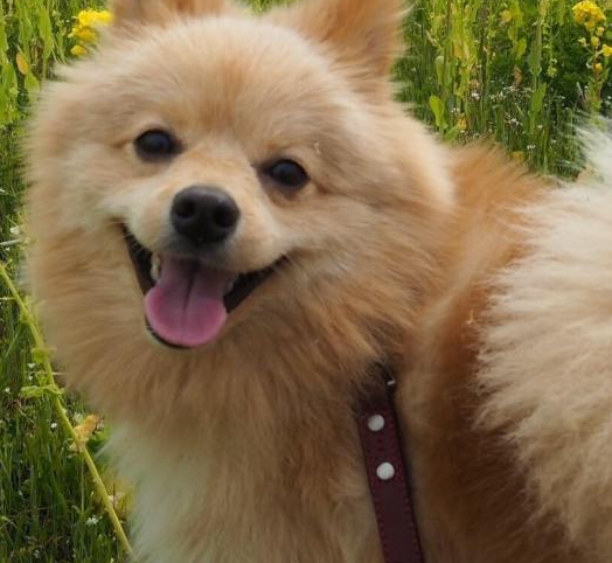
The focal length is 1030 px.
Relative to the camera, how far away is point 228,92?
6.06 ft

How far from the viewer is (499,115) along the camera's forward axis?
414 centimetres

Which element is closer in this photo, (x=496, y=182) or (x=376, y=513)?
(x=376, y=513)

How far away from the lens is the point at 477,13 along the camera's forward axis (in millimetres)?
4796

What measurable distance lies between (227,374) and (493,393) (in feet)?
1.54

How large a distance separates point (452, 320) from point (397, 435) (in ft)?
0.71

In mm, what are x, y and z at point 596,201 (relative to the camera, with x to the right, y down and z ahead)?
(442, -123, 1580)

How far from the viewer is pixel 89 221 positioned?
1.89 metres

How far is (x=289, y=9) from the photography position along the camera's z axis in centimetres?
220

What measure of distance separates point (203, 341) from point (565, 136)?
8.52 feet

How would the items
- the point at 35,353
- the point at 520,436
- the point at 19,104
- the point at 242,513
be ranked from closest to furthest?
the point at 520,436, the point at 242,513, the point at 35,353, the point at 19,104

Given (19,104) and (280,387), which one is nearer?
(280,387)

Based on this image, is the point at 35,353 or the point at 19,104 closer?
the point at 35,353

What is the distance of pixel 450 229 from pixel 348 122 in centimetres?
27

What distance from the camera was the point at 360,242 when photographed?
185 cm

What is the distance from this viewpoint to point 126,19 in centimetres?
215

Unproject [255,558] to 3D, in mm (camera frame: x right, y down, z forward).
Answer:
(-84, 455, 1763)

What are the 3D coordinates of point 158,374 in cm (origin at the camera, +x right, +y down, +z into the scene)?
(-26, 16, 184)

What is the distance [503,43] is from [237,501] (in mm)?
3684

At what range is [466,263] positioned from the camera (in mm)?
1842

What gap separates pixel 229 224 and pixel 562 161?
1791 millimetres

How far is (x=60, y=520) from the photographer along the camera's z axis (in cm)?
247

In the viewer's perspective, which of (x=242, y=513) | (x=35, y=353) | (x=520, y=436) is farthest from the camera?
(x=35, y=353)
